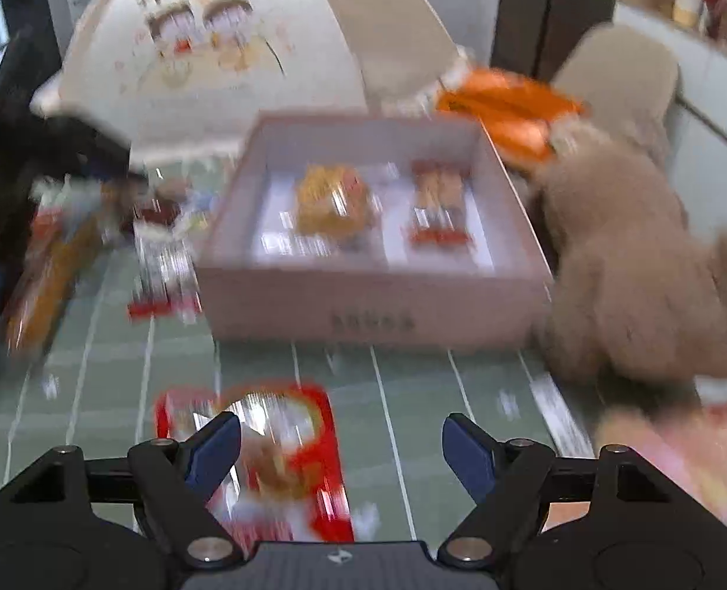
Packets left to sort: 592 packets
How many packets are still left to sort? There are 592 packets left to sort.
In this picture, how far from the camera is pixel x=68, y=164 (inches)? 10.6
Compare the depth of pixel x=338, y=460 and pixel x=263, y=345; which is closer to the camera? pixel x=338, y=460
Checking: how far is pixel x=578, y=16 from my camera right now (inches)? 46.6
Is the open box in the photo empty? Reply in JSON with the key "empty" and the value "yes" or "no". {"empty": "no"}
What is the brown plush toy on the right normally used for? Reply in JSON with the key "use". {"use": "playing and cuddling"}
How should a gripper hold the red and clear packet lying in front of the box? Gently, without crushing it
